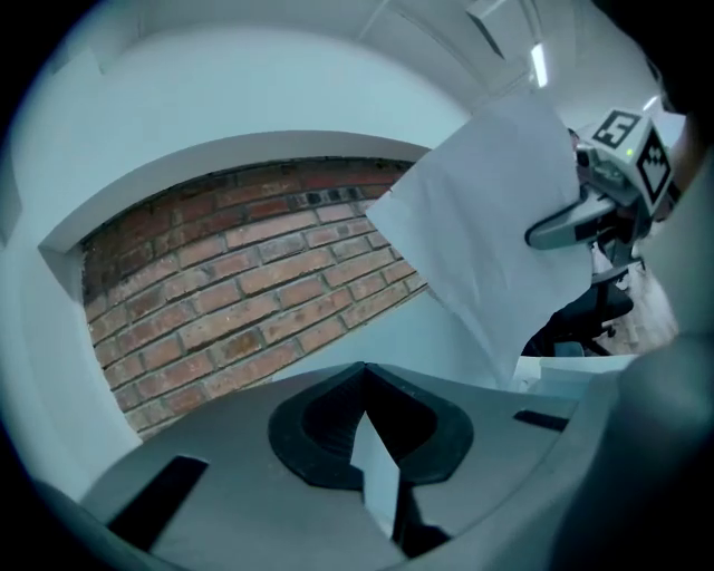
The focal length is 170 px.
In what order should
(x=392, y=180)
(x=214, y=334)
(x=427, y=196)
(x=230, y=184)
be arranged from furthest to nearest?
(x=392, y=180), (x=230, y=184), (x=214, y=334), (x=427, y=196)

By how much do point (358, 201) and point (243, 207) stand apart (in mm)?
335

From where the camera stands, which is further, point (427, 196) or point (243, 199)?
point (243, 199)

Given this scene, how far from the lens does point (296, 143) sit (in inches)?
12.84

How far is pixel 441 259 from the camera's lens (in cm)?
15.8

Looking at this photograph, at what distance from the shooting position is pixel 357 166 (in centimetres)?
53.0

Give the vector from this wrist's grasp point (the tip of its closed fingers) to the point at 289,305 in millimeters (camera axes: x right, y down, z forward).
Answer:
(-168, -4, 260)

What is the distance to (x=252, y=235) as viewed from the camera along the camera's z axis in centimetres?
35.4

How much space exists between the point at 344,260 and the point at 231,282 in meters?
0.281

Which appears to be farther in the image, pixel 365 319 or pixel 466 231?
pixel 365 319

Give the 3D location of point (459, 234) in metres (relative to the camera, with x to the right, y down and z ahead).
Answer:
(0.100, -0.049, 0.150)

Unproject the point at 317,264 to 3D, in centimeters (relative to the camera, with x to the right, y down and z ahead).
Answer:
(-10.5, -4.8, 41.6)

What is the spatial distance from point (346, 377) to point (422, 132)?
2.882ft

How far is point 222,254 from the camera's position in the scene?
12.47 inches

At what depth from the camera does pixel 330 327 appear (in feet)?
1.327

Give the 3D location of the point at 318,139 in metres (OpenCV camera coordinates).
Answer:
(-0.103, -0.366, 0.344)

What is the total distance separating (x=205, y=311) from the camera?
28.4 centimetres

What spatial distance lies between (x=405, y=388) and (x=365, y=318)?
0.381 meters

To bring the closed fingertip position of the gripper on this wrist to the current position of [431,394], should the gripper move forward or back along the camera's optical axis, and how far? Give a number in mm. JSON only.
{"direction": "back", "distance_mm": 46}

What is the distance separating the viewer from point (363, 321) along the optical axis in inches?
17.55

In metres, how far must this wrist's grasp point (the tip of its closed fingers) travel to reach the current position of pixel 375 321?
0.359

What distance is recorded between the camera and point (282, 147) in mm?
321

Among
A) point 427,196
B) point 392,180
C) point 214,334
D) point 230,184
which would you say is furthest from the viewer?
point 392,180

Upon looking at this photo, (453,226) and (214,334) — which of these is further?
(214,334)

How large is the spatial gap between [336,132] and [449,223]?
0.405 meters

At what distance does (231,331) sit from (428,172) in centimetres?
42.9

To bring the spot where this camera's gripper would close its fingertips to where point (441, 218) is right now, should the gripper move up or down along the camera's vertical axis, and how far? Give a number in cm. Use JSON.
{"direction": "up", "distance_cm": 11.7}
